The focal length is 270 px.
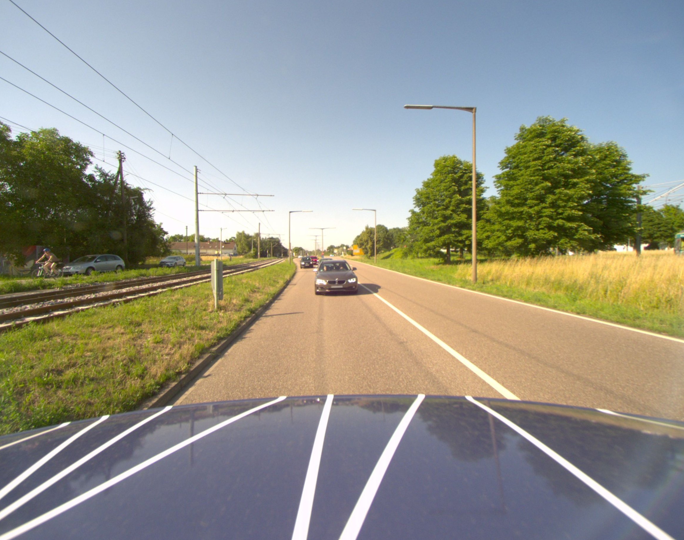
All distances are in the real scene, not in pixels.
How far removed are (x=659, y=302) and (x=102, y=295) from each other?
17.6m

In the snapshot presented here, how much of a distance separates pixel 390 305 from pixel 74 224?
2754cm

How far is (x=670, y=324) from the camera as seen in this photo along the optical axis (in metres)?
6.05

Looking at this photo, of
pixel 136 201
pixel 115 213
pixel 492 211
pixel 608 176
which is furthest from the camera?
pixel 136 201

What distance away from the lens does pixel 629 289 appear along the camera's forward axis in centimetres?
777

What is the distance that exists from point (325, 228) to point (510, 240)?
2124 inches

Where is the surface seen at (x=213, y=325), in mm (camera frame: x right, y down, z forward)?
(-2722, 1150, 5572)

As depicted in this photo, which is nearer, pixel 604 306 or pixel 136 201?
pixel 604 306

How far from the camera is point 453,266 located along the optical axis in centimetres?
2568

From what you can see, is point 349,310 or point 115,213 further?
point 115,213

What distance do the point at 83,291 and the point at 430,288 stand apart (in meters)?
15.6

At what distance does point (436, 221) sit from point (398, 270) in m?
5.67

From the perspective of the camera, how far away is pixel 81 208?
24.4 meters

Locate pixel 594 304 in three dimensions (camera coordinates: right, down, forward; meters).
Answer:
(7.29, 0.98, 8.17)

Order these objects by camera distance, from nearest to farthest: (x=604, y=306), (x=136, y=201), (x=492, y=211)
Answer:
(x=604, y=306), (x=492, y=211), (x=136, y=201)

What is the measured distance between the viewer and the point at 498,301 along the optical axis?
9550 mm

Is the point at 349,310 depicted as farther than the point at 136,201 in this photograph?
No

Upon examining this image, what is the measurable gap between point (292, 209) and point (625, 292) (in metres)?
37.6

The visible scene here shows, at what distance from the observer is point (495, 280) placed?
14.1 meters

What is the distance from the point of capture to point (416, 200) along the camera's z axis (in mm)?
26130

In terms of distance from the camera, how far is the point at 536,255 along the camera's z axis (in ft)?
66.2

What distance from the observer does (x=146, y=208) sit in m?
27.6

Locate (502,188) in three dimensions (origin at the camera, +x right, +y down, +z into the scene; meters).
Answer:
(12.49, -6.40, 21.40)
